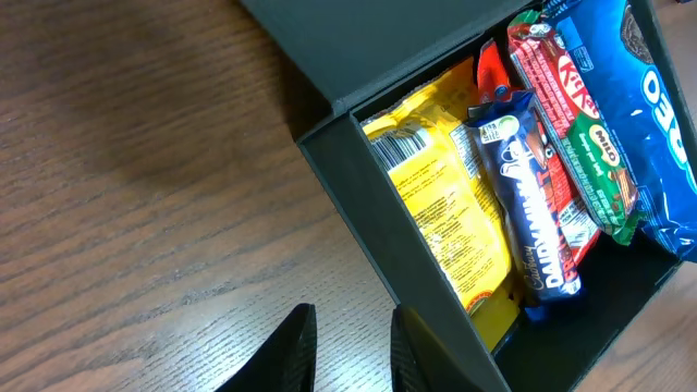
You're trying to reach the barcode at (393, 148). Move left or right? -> right
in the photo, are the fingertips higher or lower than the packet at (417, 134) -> lower
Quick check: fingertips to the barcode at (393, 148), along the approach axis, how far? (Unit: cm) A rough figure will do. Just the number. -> 11
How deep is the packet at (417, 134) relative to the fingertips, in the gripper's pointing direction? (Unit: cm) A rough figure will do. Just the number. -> 11
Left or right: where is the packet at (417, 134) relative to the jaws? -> right
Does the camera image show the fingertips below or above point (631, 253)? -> below
